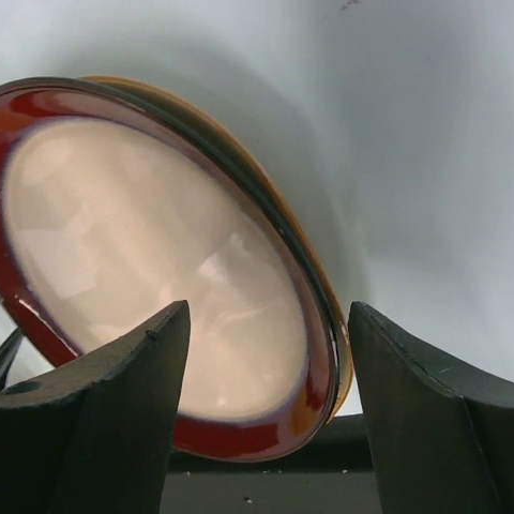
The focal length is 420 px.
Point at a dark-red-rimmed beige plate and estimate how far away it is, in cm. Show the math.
Location: (111, 206)
Endpoints: (11, 82), (297, 448)
Apparent size = √((297 - 11)² + (448 - 82)²) = 464 px
Actual size ≈ 19.2 cm
Depth = focal length · actual size / apparent size = 420 · 19.2 / 464 = 17.4 cm
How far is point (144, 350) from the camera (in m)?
0.097
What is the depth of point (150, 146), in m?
0.163
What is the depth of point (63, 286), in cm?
24.1
